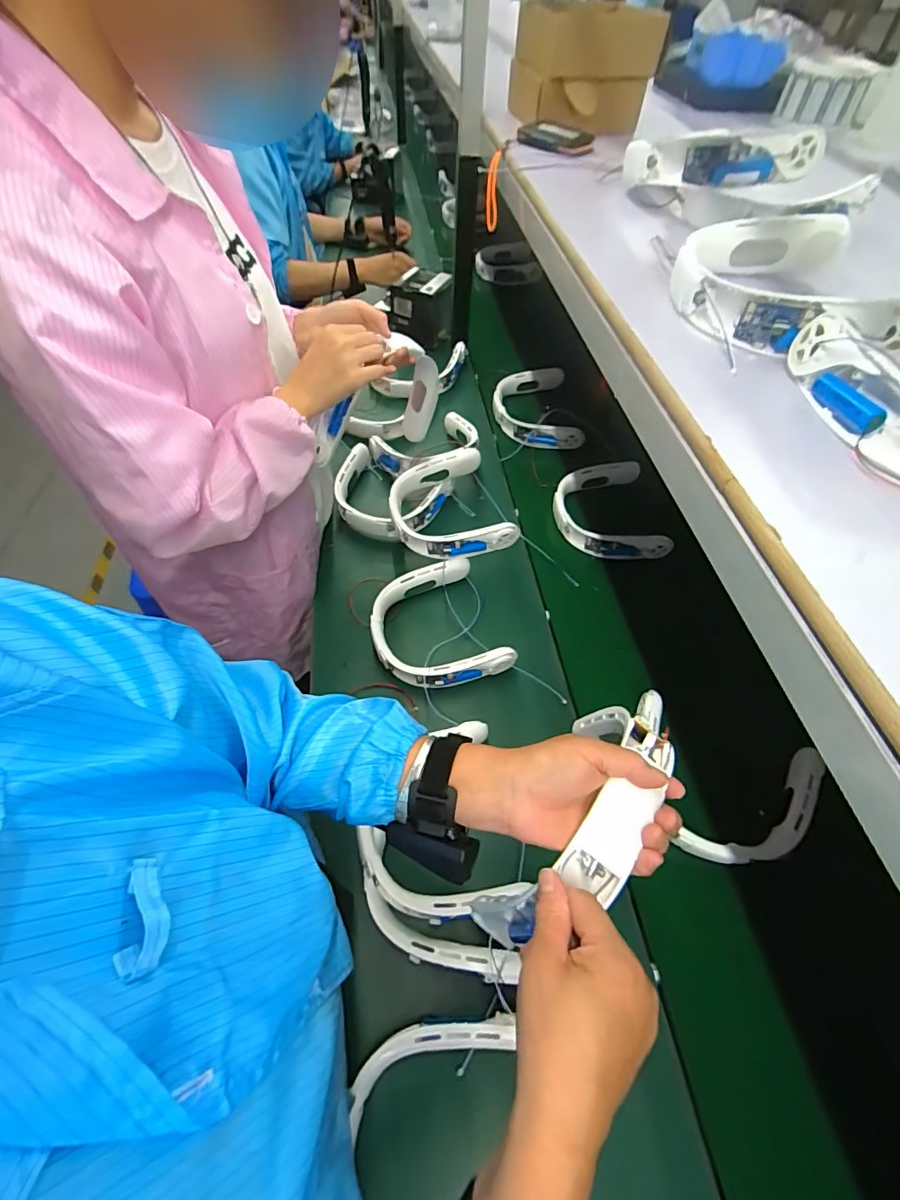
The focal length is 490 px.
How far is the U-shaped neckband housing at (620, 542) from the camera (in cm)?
101.5
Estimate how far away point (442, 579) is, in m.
0.80
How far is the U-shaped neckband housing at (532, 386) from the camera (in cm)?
123.8
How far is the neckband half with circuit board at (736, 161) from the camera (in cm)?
62.5
